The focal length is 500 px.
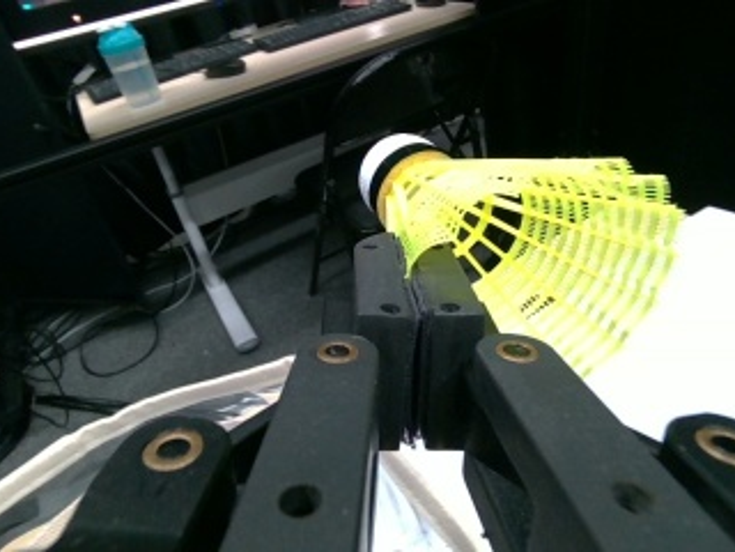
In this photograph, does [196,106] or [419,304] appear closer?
[419,304]

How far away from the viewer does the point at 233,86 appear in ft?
3.54

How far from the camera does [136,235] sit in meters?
1.84

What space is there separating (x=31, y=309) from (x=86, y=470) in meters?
1.86

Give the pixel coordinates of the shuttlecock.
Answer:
(534, 247)

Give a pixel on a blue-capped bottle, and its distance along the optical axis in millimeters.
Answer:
(129, 63), 1050 millimeters

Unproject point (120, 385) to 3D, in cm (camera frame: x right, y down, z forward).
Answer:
(-73.5, 32.5, 147.5)

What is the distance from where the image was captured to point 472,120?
4.204ft

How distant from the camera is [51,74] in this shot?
4.585 ft

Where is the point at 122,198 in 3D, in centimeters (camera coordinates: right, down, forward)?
(-86.2, -27.1, 174.7)

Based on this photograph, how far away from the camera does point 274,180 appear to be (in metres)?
1.68

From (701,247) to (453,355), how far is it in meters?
0.56

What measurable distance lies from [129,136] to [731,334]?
90.9cm

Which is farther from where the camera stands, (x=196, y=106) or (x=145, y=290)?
(x=145, y=290)

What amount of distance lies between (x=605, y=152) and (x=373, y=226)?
0.77 m

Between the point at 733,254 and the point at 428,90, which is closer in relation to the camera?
the point at 733,254

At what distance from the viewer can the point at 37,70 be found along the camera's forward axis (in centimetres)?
132.3

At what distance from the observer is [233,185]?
5.338 feet

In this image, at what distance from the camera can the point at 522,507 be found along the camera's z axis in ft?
0.22
